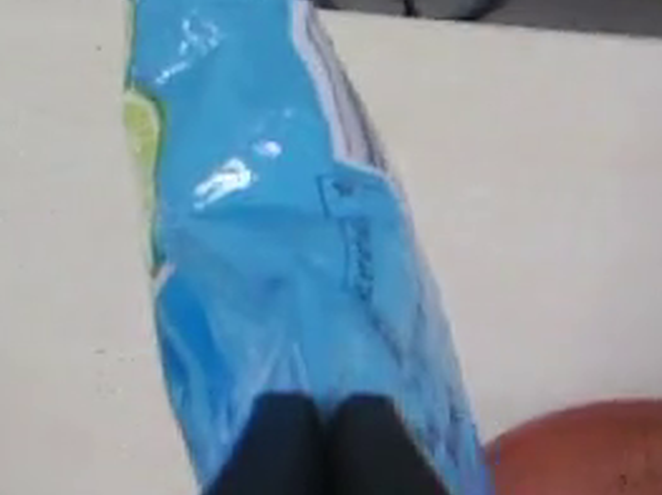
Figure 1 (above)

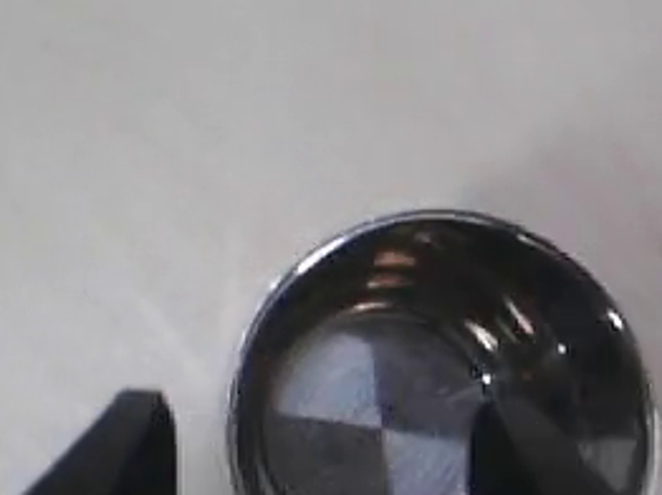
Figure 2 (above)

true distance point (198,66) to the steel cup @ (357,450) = 9.1 cm
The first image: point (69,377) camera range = 42.1 cm
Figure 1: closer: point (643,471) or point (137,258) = Point (643,471)
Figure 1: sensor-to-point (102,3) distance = 46.9 cm
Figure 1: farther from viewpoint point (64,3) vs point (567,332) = Point (64,3)
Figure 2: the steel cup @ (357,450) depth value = 26.4 cm
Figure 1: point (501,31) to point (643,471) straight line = 14.7 cm
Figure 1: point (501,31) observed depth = 40.1 cm
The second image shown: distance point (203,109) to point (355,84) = 3.5 cm
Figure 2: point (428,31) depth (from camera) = 28.2 cm
